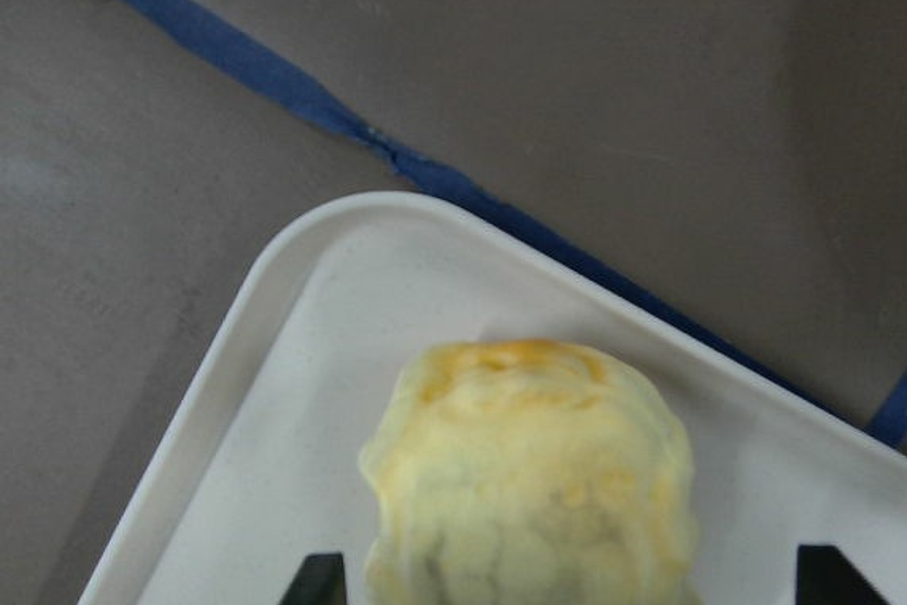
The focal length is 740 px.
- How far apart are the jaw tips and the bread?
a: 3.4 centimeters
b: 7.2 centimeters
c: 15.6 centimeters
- a
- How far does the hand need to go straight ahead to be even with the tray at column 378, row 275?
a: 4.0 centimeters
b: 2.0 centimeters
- b
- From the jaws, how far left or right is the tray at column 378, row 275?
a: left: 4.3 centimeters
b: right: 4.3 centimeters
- a
